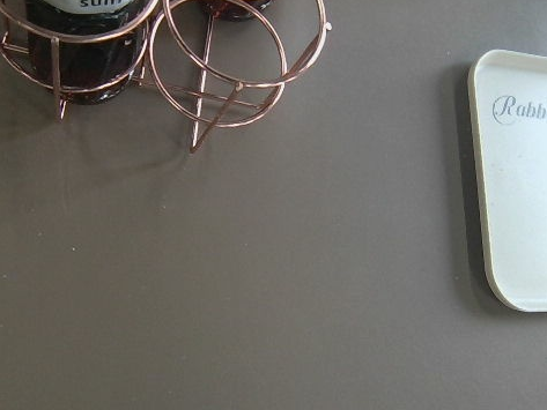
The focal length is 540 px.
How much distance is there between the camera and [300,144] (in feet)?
1.324

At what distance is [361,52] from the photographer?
0.439m

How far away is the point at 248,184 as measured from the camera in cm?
38.2

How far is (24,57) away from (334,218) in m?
0.239

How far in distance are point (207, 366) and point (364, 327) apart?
0.393 ft

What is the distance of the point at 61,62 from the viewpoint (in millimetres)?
283

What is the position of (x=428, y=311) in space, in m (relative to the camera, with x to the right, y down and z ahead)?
(0.117, 0.081, 0.415)

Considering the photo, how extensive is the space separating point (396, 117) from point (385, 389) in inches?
8.26

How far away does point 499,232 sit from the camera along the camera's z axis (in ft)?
1.478

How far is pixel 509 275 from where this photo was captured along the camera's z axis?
0.445m

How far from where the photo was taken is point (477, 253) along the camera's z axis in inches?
17.37

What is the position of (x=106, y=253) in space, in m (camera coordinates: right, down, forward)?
(-0.106, 0.031, 0.338)

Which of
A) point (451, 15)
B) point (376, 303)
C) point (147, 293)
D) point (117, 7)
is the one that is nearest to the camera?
point (117, 7)

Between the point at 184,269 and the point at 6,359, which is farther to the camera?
the point at 184,269

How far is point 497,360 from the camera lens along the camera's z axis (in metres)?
0.428

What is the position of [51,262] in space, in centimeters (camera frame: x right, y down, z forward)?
(-13.7, 3.6, 32.5)

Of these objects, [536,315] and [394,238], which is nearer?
[394,238]

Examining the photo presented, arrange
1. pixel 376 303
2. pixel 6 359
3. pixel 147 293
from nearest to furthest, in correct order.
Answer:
pixel 6 359 < pixel 147 293 < pixel 376 303

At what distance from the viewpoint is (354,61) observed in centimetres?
43.5

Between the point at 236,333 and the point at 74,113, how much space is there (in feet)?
0.593

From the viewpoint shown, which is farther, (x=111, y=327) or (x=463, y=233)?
(x=463, y=233)

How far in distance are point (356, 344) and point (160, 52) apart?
25.1 centimetres

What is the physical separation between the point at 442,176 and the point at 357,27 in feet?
0.453
